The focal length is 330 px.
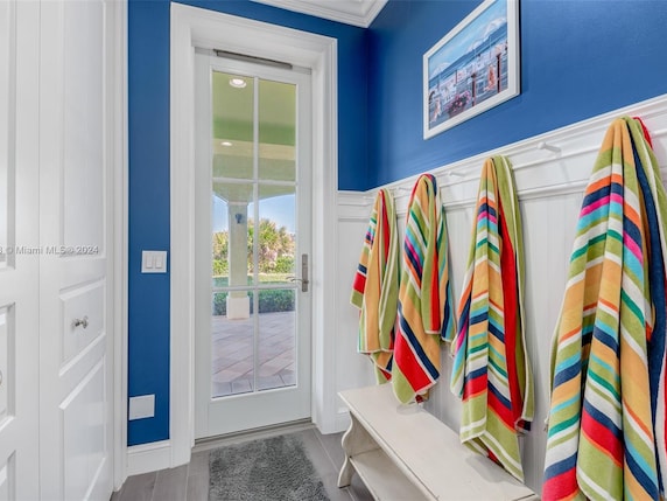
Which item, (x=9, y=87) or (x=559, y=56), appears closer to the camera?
(x=9, y=87)

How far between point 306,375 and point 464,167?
5.12 feet

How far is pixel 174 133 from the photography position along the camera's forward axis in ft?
5.50

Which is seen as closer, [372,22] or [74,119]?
[74,119]

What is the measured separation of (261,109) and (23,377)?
1778 mm

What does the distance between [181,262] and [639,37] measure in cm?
186

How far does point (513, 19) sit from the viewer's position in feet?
3.66

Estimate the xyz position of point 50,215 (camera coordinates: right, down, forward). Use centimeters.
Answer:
(-79, -10, 88)

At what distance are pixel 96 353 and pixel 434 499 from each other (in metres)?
1.32

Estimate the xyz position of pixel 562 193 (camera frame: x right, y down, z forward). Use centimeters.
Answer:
(67, -17, 98)

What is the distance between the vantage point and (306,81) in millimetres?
2133

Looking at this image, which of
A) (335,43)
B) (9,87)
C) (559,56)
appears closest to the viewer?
(9,87)

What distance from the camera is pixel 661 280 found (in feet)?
2.42

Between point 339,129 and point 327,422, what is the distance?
1802mm

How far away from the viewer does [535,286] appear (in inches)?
42.0

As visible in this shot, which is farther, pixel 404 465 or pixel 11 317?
pixel 404 465

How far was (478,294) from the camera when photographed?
1.07 metres

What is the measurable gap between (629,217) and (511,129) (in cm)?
53

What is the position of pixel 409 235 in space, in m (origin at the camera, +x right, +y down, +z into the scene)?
(0.33, -0.07, 1.45)

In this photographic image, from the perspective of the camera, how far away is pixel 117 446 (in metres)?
1.51

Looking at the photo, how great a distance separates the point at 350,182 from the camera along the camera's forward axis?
6.81 feet

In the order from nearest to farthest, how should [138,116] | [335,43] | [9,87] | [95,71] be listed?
1. [9,87]
2. [95,71]
3. [138,116]
4. [335,43]

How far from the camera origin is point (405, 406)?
1464mm
